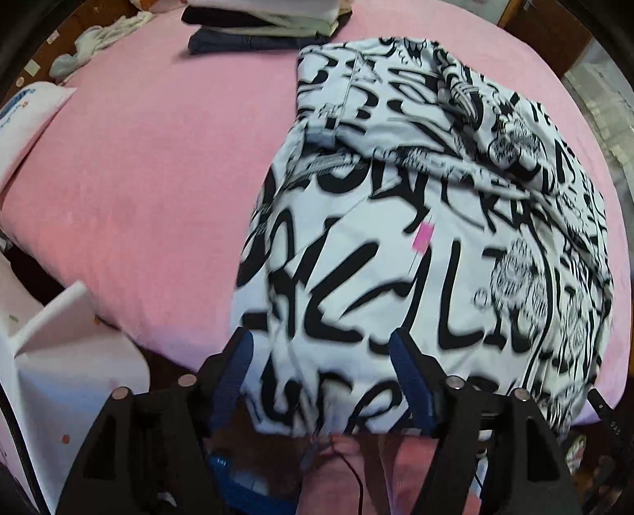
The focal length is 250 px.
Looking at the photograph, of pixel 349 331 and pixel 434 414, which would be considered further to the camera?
pixel 349 331

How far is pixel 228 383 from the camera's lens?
3.19 inches

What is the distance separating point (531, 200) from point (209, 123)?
0.44m

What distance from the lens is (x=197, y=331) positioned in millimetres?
206

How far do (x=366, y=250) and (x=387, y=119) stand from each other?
0.15 m

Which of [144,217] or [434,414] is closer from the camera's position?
[434,414]

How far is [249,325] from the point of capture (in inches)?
7.99

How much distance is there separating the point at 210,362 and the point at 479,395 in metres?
0.10

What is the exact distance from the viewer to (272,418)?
0.660 ft

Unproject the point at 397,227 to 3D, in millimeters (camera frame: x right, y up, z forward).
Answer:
(77, 30, 233)

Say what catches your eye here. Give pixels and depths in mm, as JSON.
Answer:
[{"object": "bed", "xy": [157, 176], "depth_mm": 231}, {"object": "small pink tag", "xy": [422, 236], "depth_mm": 229}]

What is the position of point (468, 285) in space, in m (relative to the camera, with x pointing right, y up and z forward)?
(0.149, -0.026, 0.215)

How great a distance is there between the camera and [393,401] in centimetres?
19.4

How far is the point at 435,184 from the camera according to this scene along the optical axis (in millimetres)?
249

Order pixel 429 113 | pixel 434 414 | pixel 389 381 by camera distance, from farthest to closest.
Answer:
pixel 429 113
pixel 389 381
pixel 434 414

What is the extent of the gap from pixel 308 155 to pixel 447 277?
18.7 cm

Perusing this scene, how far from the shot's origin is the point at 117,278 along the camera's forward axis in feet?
0.66

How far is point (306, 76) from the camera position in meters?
0.28
